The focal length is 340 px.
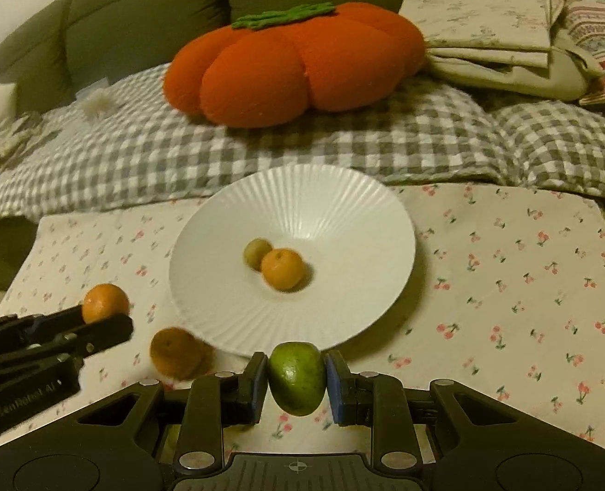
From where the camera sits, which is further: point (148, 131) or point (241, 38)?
point (148, 131)

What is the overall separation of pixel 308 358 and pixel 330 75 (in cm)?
30.9

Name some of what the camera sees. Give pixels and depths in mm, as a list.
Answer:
- grey checked blanket [391,142]: 372 mm
- white cherry-print cloth [529,290]: 258 mm
- plate [345,216]: 329 mm
- orange pumpkin cushion [294,59]: 337 mm
- green fruit [297,377]: 123 mm
- small yellow-green fruit [256,252]: 308 mm

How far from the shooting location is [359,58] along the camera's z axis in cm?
33.1

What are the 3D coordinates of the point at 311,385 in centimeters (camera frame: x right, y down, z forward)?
(0.4, 5.2, 12.2)

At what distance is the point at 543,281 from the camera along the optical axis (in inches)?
10.20

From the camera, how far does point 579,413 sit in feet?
0.575

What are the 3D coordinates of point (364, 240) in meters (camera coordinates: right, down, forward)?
(0.055, -0.005, 0.305)

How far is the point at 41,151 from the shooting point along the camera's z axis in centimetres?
59.9

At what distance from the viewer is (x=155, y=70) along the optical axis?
74.2 cm

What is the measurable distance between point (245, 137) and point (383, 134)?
16.6cm

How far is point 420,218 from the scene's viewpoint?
33.4cm

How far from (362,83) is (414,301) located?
234 millimetres

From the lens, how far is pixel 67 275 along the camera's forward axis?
0.377m

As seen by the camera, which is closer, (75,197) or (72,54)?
(75,197)

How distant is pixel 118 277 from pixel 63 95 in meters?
0.965

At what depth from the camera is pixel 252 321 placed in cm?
26.6

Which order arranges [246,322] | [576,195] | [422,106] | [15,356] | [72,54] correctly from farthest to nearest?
[72,54]
[422,106]
[576,195]
[246,322]
[15,356]
